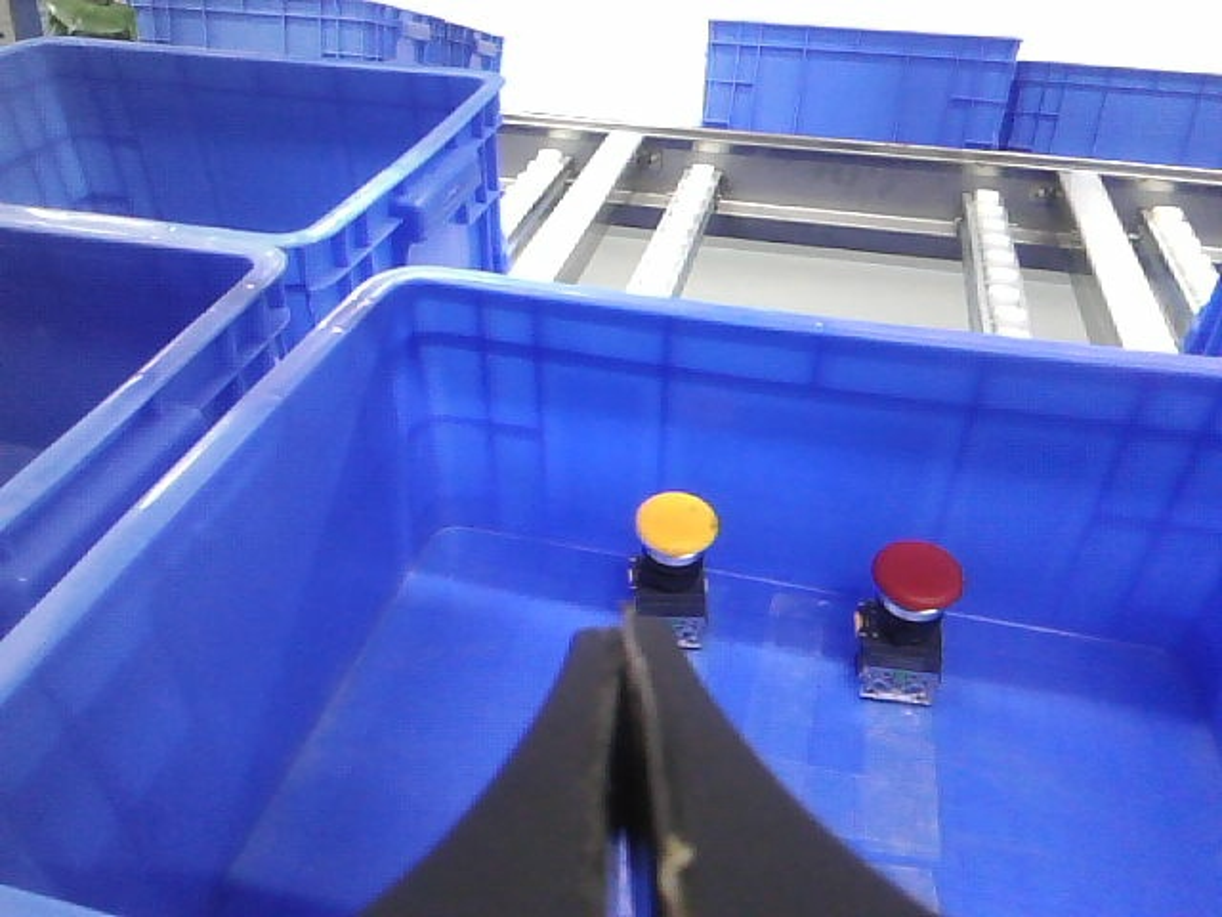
If the red button at (919, 574) drifted to the right in the image and the yellow button at (676, 524) didn't move, would the two get closer horizontally? -> no
If the camera rolled a half turn around its lens axis, which side of the image would the red button at (919, 574) be on, left or right? -> left
